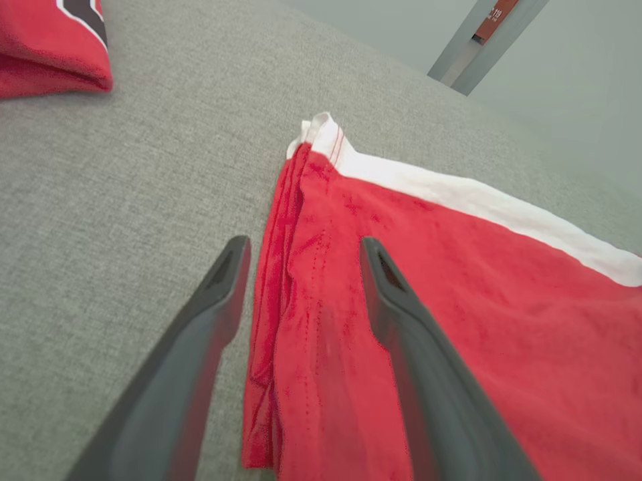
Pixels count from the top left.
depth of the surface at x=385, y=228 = 6.4 inches
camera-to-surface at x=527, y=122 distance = 27.5 inches
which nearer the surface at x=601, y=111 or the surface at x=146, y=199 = the surface at x=146, y=199
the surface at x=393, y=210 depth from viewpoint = 6.7 inches
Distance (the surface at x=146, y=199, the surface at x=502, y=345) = 6.6 inches
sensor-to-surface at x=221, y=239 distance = 5.3 inches
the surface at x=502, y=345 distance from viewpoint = 5.9 inches
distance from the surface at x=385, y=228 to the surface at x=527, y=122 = 28.0 inches
